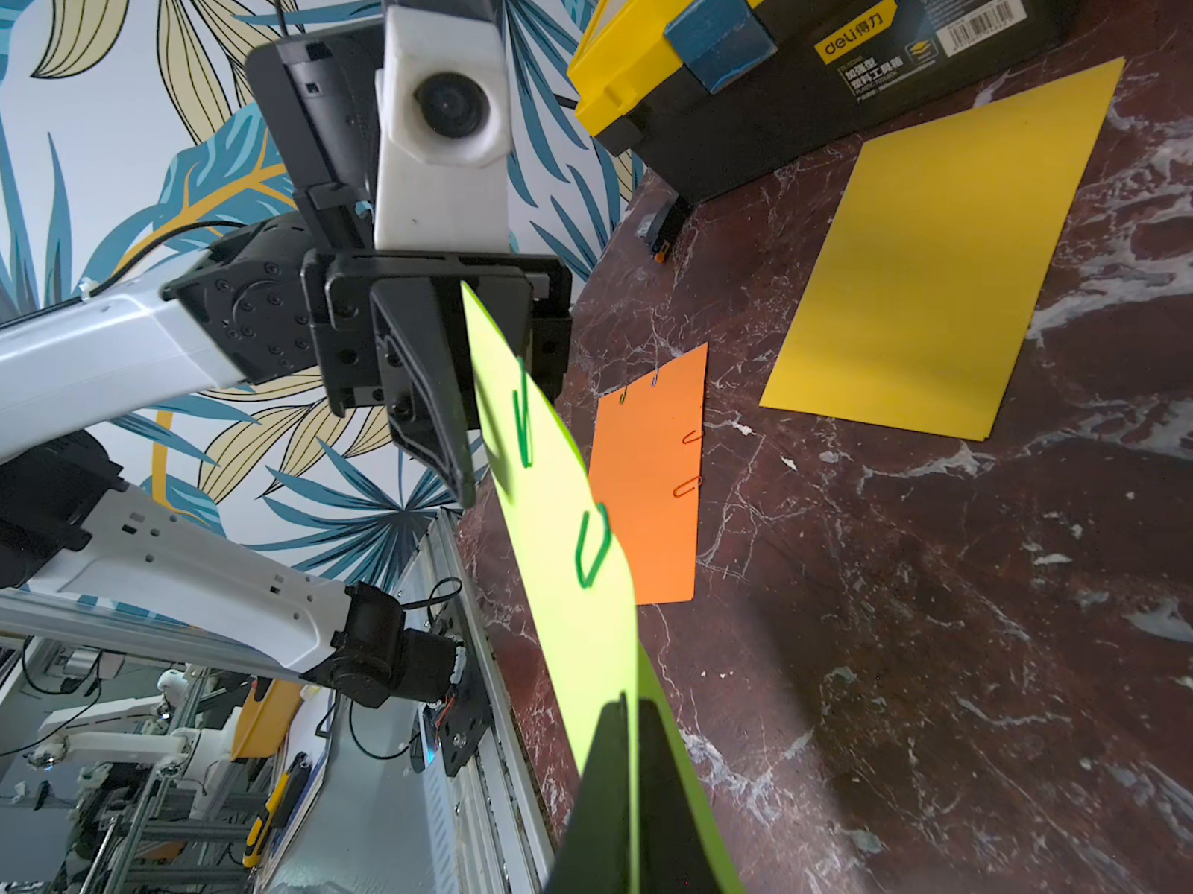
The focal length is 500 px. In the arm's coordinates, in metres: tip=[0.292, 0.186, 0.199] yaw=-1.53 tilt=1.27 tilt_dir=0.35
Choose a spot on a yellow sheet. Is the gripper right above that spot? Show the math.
Yellow sheet: at (929, 255)
Where the gripper would land: (967, 807)
Gap right in the picture: about 0.083 m, ignoring height (the point only appears left of the landing spot because of the viewpoint)
Gap up in the picture: about 0.258 m
Picture right, in the arm's axes = (cos(yaw), sin(yaw)) = (cos(-1.53), sin(-1.53)) = (0.041, -0.999)
Picture up, in the arm's axes = (-sin(yaw), cos(yaw)) = (0.999, 0.041)
Move = gap right * picture right + gap up * picture up = 0.083 * (0.041, -0.999) + 0.258 * (0.999, 0.041) = (0.261, -0.072) m
New position = tip + move = (0.292, 0.186) + (0.261, -0.072) = (0.553, 0.114) m
Length of the move = sqrt(0.261^2 + (-0.072)^2) = 0.271 m
Lined up (within 0.02 m)? 0.271 >= 0.02, so no
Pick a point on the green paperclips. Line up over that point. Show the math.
Green paperclips: at (591, 546)
Where the gripper would land: (967, 807)
Gap right in the picture: about 0.006 m, ignoring height (the point only appears left of the landing spot because of the viewpoint)
Gap up in the picture: about 0.028 m
Picture right, in the arm's axes = (cos(yaw), sin(yaw)) = (cos(-1.53), sin(-1.53)) = (0.041, -0.999)
Picture up, in the arm's axes = (-sin(yaw), cos(yaw)) = (0.999, 0.041)
Move = gap right * picture right + gap up * picture up = 0.006 * (0.041, -0.999) + 0.028 * (0.999, 0.041) = (0.028, -0.005) m
New position = tip + move = (0.292, 0.186) + (0.028, -0.005) = (0.320, 0.181) m
Length of the move = sqrt(0.028^2 + (-0.005)^2) = 0.028 m
Lined up before the move (within 0.02 m)? 0.028 >= 0.02, so no
